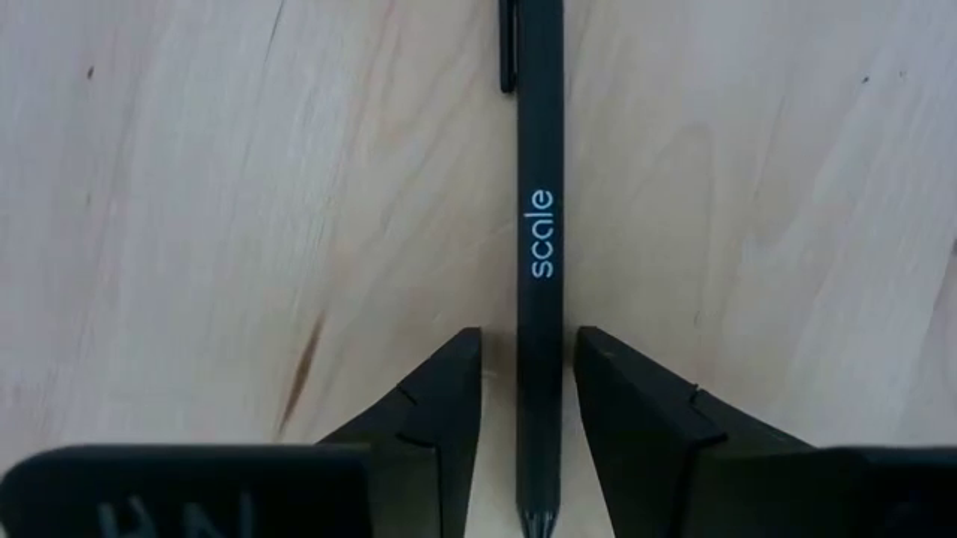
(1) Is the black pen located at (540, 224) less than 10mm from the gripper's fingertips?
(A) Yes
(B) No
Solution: B
